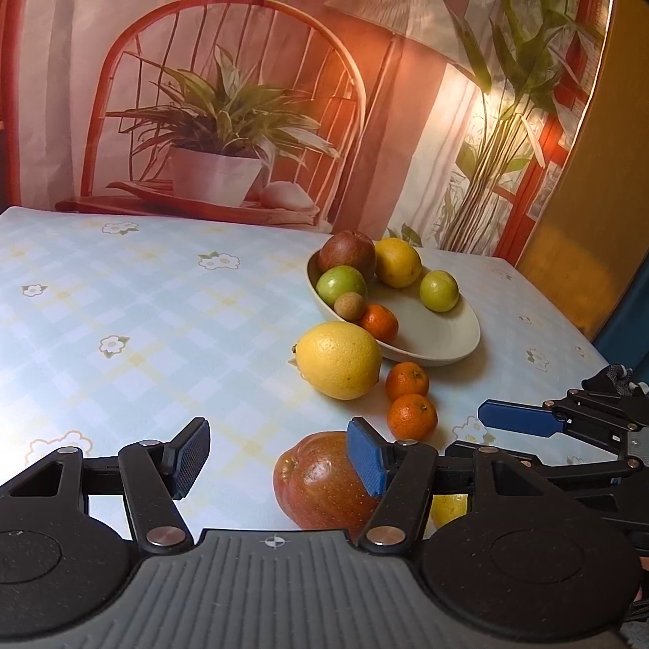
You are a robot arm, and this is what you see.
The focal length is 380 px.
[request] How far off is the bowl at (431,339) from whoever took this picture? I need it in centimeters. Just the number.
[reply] 35.8
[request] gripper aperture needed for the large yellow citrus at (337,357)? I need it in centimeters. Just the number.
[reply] 6.0
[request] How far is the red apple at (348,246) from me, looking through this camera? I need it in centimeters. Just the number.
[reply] 35.5
